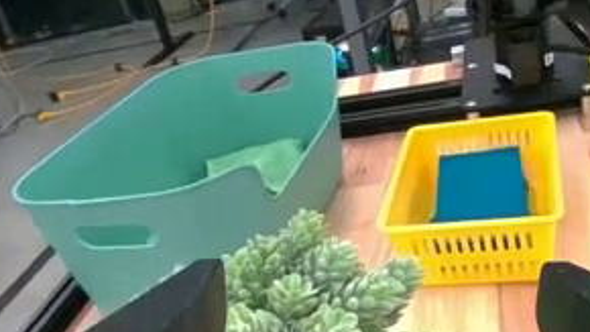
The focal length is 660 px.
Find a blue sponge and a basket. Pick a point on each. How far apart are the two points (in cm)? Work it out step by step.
Blue sponge: at (481, 178), depth ≈ 49.4 cm
Basket: at (491, 251), depth ≈ 41.0 cm
Gap across the image ≈ 4.7 cm
Depth gap = 49.4 - 41.0 = 8.4 cm
Straight-line distance = sqrt(gap across the image^2 + depth gap^2) = sqrt(4.7^2 + 8.4^2) = 9.6 cm
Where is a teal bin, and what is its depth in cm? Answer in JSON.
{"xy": [129, 206], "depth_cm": 40.2}
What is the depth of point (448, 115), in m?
0.656
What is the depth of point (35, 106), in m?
4.409
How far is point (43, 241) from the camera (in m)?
2.688
